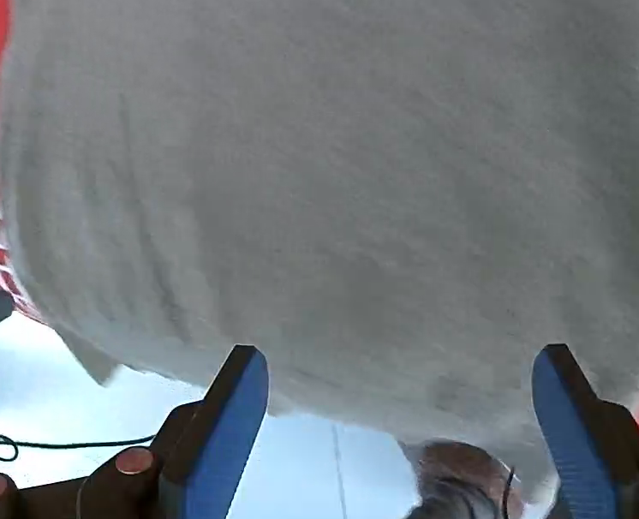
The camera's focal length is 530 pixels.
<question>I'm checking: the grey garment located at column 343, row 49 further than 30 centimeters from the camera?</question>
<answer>no</answer>
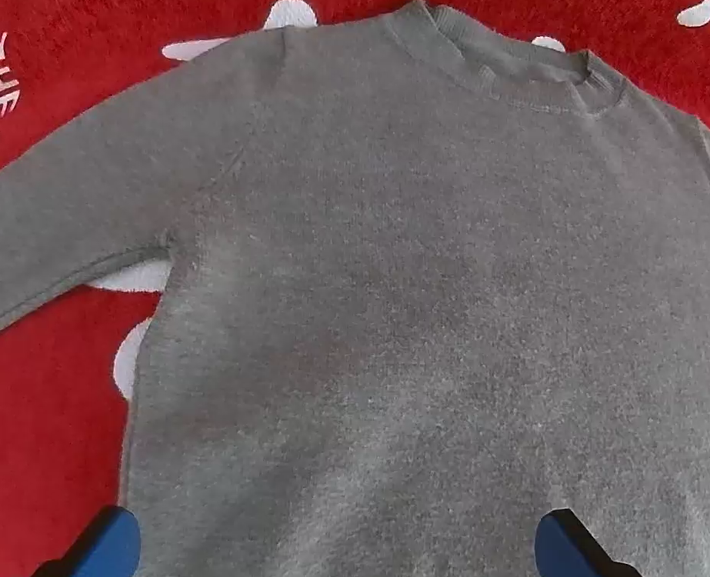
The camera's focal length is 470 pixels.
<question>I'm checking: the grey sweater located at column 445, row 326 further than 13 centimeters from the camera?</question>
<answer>yes</answer>
